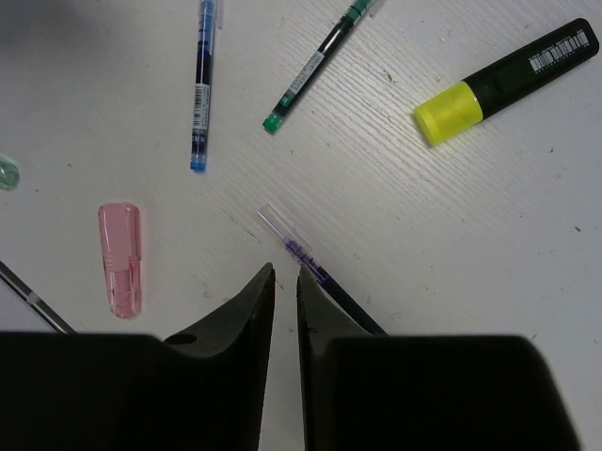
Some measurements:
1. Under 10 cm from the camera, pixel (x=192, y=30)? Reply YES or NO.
NO
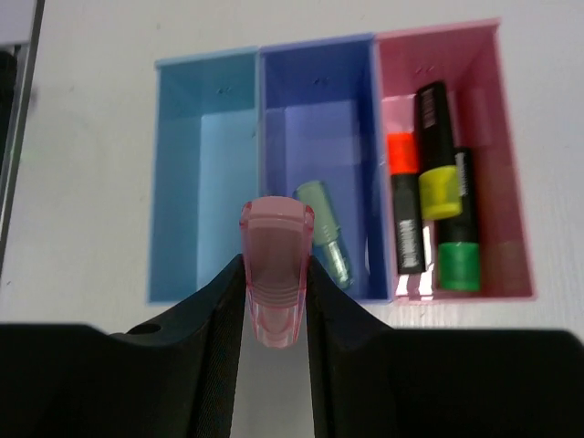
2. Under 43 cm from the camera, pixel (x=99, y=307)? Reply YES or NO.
YES
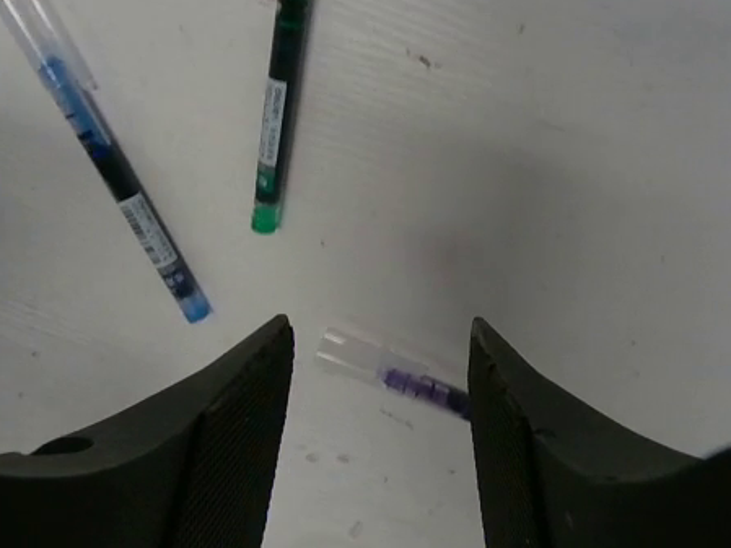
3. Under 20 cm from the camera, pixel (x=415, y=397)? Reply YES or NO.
NO
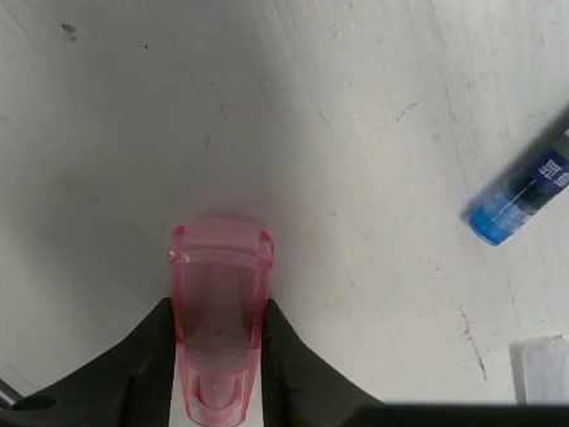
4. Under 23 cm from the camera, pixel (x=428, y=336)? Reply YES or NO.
YES
